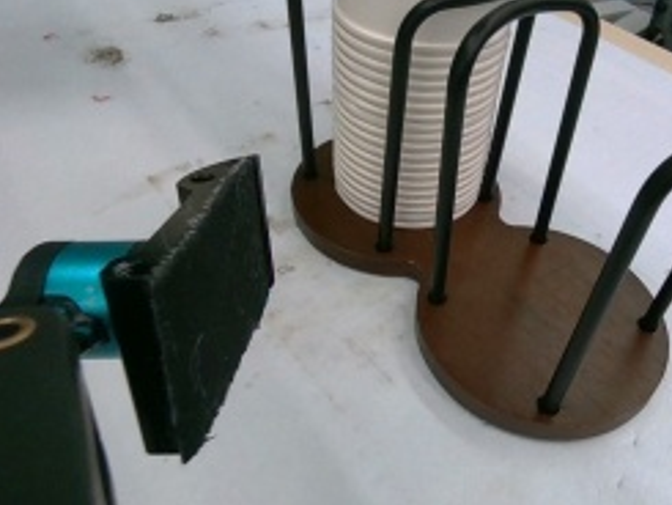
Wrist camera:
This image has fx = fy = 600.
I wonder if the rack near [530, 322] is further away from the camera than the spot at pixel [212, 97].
No.
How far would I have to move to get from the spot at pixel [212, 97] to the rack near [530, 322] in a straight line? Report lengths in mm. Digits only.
250
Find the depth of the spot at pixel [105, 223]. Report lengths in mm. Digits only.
305
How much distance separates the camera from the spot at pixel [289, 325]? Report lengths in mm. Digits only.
257
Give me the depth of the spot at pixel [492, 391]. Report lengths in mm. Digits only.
217
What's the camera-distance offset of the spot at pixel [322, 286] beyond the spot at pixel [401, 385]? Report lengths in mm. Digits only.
39
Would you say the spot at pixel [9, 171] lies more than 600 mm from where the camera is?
No.
